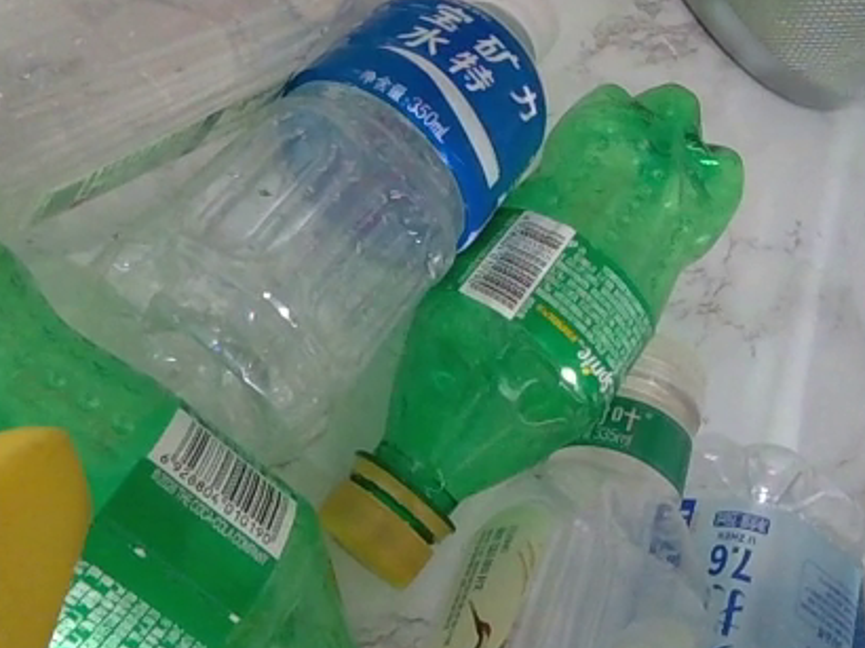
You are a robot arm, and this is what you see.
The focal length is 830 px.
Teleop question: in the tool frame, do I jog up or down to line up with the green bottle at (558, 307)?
down
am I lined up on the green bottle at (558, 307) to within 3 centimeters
no
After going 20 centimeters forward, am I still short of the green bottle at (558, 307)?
no
